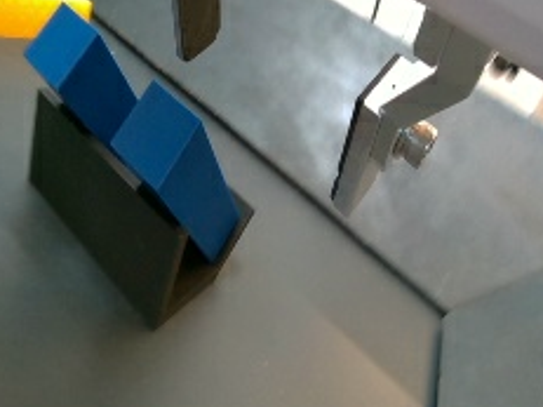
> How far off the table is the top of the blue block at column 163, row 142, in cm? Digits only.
9.2
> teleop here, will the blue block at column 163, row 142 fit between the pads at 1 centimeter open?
no
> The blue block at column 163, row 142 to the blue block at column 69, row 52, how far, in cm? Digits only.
6.8
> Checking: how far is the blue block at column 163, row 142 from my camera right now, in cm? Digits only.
15.9
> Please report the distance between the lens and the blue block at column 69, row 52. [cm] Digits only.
18.3
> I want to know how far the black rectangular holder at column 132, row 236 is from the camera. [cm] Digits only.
19.5
